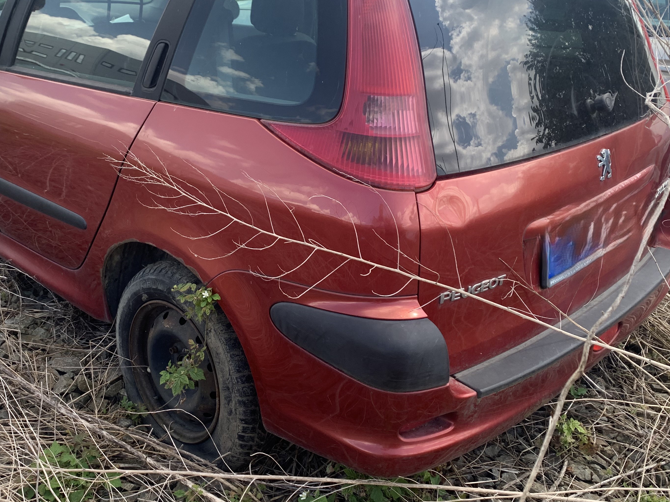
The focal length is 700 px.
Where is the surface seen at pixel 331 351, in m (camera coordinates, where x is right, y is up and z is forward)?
(-0.01, -0.26, 1.83)

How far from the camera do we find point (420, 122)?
1799 mm

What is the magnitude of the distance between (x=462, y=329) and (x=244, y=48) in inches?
40.9

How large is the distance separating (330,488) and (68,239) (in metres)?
1.32

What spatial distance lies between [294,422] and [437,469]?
682 mm

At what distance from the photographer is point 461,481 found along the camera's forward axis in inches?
94.8

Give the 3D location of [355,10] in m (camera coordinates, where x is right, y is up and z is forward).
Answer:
(0.06, 0.64, 1.83)

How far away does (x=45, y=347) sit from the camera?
114 inches

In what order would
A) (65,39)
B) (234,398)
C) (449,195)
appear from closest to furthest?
(449,195) < (234,398) < (65,39)

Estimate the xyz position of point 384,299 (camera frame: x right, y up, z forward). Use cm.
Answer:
(12, -12, 179)

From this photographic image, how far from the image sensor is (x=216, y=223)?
2000mm

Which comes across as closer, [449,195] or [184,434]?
[449,195]

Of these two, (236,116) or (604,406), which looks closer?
(236,116)

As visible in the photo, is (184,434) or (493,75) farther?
(184,434)

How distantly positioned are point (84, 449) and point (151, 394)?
0.29m

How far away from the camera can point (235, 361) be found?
2.10 m

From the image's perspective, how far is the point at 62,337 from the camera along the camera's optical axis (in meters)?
2.99

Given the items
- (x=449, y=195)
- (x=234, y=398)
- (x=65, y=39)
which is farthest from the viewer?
(x=65, y=39)

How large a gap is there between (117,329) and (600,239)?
5.47 feet

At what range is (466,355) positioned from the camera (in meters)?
1.96

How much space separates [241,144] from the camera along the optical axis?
196 cm

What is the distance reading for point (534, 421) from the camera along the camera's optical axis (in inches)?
107

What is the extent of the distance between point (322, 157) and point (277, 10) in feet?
1.73
